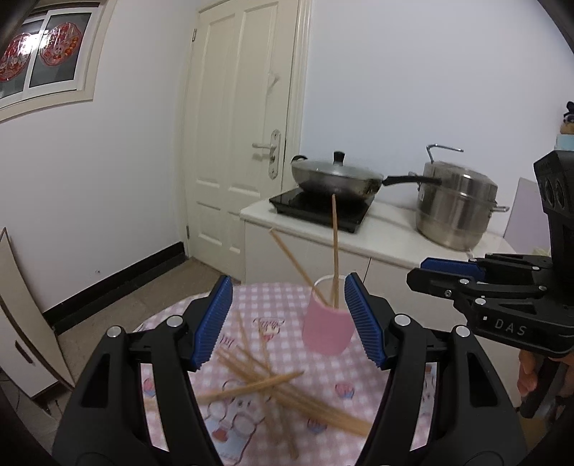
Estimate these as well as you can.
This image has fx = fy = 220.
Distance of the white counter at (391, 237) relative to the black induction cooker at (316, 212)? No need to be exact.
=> 230 mm
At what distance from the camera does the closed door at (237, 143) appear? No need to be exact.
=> 1184 mm
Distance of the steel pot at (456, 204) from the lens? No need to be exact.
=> 491 mm
